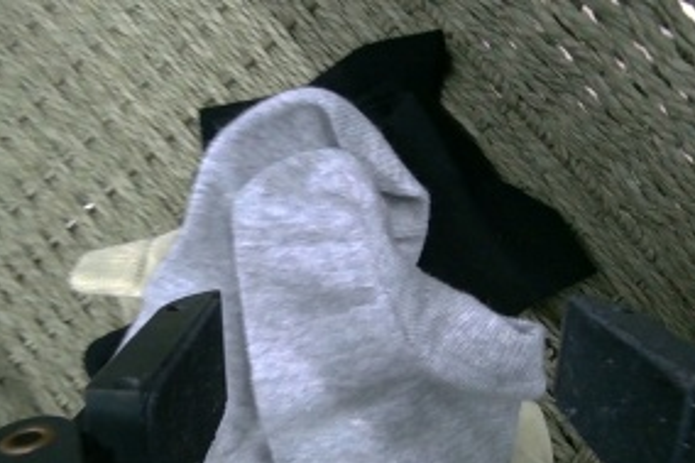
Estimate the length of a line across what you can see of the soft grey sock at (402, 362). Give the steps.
Real size ≈ 7.4 cm
Endpoints: (253, 384), (541, 343)
Size in pixels = √((541 - 253)² + (384 - 343)²) = 291 px
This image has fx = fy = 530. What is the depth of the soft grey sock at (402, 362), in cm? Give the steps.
Depth = focal length · real size / size in pixels = 530 · 7.4 / 291 = 13.5 cm
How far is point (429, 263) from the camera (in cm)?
17.5
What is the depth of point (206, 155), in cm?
12.7
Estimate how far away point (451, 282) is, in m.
0.176
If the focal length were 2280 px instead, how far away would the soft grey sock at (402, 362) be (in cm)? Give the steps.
Depth = focal length · real size / size in pixels = 2280 · 7.4 / 291 = 58.0 cm
